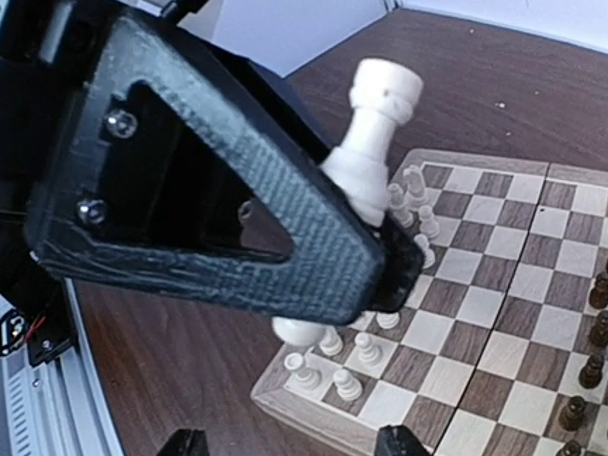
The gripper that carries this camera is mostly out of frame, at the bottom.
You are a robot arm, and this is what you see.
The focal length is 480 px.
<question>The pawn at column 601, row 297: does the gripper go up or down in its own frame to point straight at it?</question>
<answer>Down</answer>
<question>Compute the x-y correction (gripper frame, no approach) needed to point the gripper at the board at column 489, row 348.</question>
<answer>13.5 cm right, 12.1 cm down</answer>
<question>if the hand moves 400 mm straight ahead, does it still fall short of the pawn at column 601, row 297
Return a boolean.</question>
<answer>False</answer>
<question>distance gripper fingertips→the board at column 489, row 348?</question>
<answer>roughly 24.3 cm</answer>
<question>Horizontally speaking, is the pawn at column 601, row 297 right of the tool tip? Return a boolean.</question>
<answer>True</answer>
